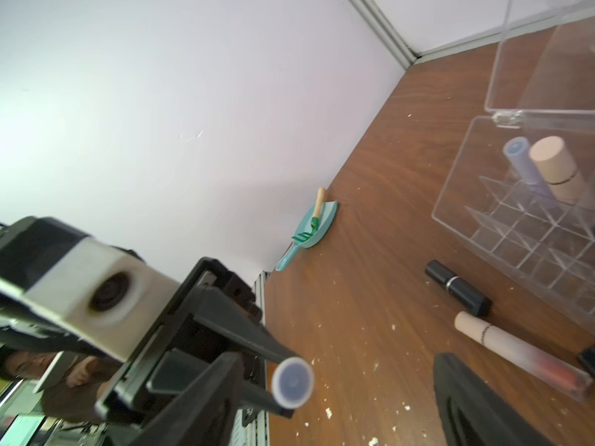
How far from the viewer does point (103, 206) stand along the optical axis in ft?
2.205

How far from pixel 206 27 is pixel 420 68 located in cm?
49.7

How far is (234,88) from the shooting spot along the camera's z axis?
0.623 meters

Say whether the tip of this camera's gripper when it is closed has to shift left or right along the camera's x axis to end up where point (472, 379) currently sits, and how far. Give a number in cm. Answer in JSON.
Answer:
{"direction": "right", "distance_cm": 4.2}

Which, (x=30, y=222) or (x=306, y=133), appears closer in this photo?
(x=30, y=222)

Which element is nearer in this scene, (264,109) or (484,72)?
(484,72)

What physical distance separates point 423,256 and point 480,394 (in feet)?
0.918

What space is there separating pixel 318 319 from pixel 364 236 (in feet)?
0.540

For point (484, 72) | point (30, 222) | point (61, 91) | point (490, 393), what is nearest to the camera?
point (490, 393)

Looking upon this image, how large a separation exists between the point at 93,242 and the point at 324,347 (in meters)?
0.359

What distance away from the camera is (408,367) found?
267 millimetres

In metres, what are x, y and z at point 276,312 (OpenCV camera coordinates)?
(-0.045, 0.201, 0.614)

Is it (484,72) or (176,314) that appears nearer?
(176,314)

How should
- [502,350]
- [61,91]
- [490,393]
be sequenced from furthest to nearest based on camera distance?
[61,91] > [502,350] > [490,393]

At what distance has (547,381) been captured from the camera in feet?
0.522

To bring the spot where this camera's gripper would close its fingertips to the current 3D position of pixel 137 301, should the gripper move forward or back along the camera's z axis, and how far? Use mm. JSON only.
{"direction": "forward", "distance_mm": 52}

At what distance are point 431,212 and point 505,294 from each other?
5.82 inches

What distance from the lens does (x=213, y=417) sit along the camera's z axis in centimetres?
8.4

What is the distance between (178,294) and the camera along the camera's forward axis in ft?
0.599

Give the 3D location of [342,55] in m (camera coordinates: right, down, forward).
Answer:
(0.119, -0.402, 0.628)

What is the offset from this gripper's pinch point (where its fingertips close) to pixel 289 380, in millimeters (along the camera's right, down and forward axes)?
(-15, 25, 34)

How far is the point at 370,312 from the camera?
35.4 centimetres

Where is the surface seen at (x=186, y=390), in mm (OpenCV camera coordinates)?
(-31, 45, 75)

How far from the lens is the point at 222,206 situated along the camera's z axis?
0.720 meters

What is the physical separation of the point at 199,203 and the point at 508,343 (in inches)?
27.22

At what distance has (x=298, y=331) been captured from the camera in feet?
1.617

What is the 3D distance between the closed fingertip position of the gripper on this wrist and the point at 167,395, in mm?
119
